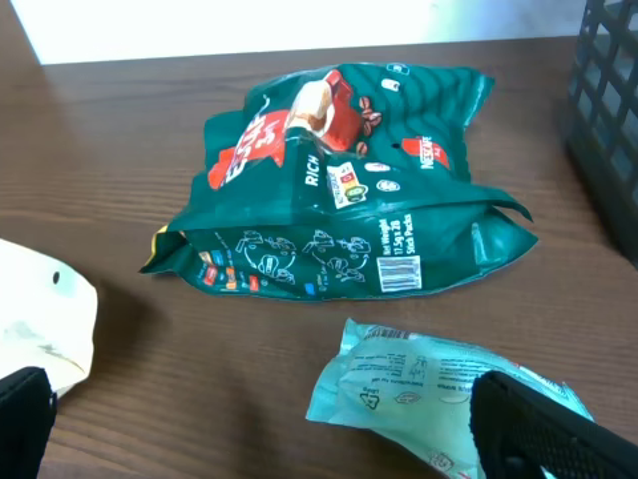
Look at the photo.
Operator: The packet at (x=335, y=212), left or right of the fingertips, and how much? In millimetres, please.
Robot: Maybe 41 mm to the right.
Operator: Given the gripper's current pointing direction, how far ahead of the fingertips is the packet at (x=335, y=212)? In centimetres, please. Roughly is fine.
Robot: Estimated 14 cm.
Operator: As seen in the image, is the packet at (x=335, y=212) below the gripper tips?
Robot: No.
